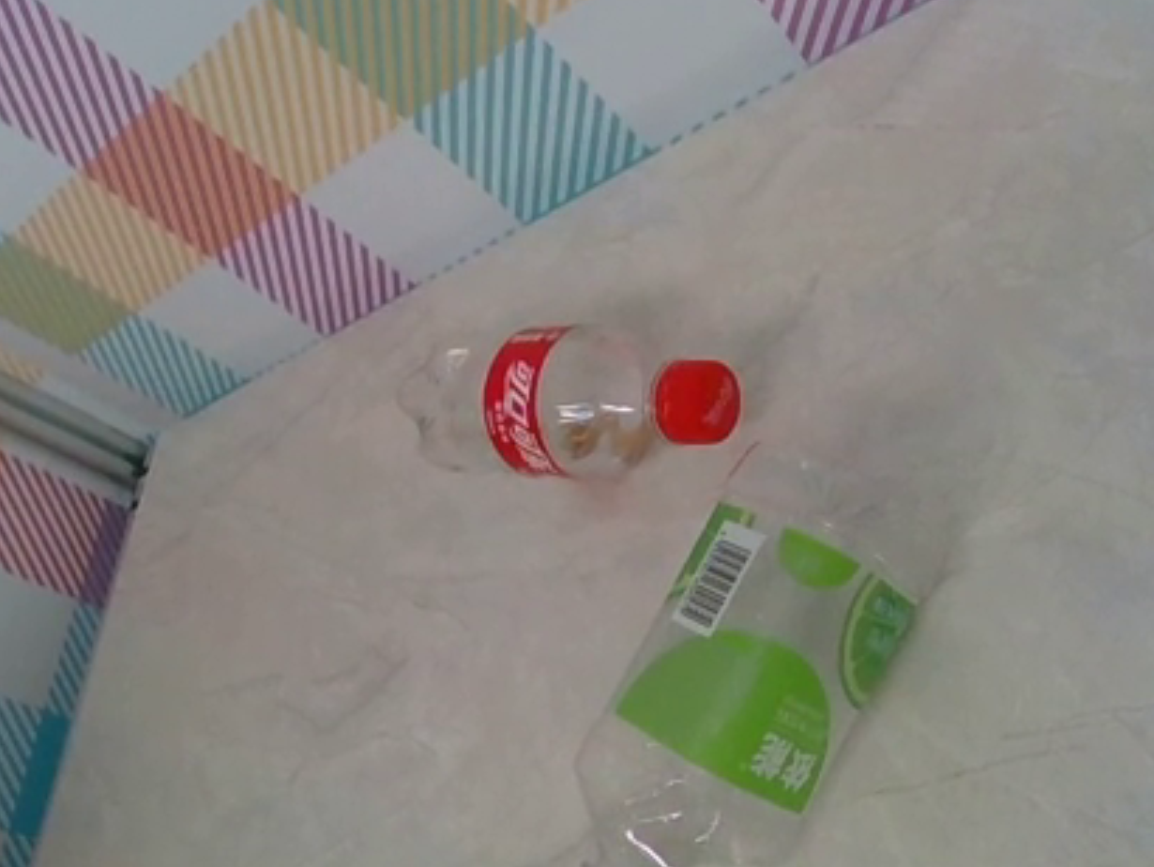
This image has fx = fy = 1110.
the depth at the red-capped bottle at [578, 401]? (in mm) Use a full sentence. The red-capped bottle at [578, 401] is at a depth of 415 millimeters.
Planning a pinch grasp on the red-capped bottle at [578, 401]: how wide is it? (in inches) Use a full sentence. For the red-capped bottle at [578, 401], the width is 2.2 inches.
